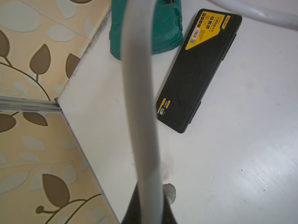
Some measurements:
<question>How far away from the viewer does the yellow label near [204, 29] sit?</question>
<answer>About 26.0 cm</answer>
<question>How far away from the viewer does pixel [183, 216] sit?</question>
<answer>About 29.0 cm</answer>
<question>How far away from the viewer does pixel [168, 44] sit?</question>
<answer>About 28.4 cm</answer>
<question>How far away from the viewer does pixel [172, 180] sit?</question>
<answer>About 30.4 cm</answer>
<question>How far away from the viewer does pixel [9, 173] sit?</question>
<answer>About 33.0 cm</answer>
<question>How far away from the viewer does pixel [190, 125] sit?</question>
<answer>About 28.9 cm</answer>
